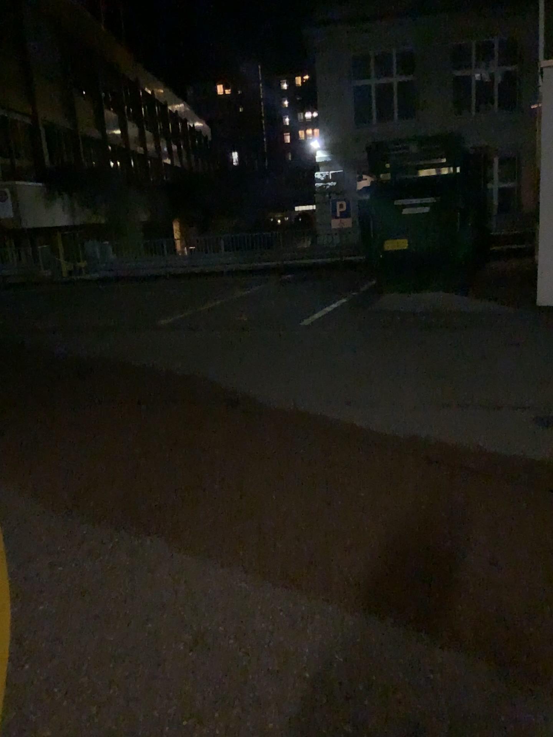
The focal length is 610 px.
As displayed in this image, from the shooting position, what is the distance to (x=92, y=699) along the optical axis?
6.57 ft

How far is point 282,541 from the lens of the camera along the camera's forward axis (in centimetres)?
296

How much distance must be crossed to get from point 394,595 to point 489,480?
4.35ft

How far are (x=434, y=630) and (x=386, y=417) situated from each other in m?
2.60

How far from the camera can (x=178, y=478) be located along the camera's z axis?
12.4 ft

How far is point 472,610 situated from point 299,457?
1.82 m

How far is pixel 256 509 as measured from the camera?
3.31m

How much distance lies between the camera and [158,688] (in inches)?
80.2

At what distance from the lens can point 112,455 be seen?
4.25 metres

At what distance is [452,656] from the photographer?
2100mm

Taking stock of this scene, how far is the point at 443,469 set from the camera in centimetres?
374

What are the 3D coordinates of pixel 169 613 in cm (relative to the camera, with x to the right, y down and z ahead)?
(-42, 101, 245)

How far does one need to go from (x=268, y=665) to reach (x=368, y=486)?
61.8 inches

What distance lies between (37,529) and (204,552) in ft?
3.17

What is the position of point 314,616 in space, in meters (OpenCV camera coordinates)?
(0.15, 0.99, 2.38)

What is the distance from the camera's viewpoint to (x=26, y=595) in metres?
2.61

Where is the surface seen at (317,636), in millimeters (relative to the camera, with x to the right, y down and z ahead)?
(153, 1013, 2256)
